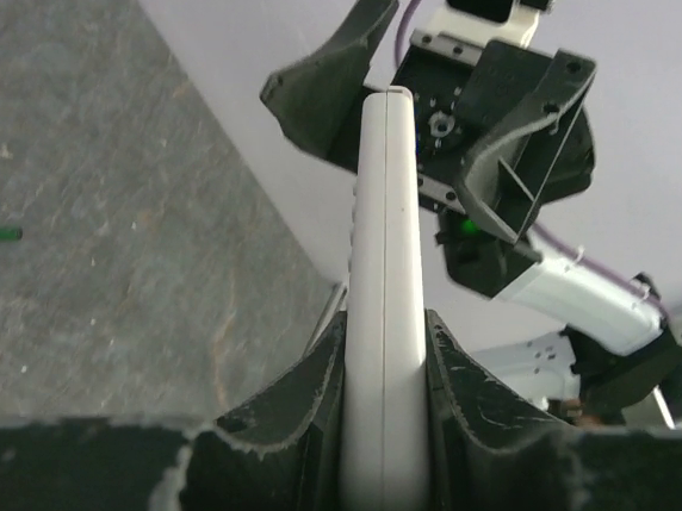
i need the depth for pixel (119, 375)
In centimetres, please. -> 47.0
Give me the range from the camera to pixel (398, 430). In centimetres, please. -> 6.4
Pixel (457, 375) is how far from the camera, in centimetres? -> 9.0
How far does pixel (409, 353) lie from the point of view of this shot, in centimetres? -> 10.2
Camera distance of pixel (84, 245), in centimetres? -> 49.4
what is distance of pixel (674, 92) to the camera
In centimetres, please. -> 65.4
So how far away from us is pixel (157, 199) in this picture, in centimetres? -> 60.4
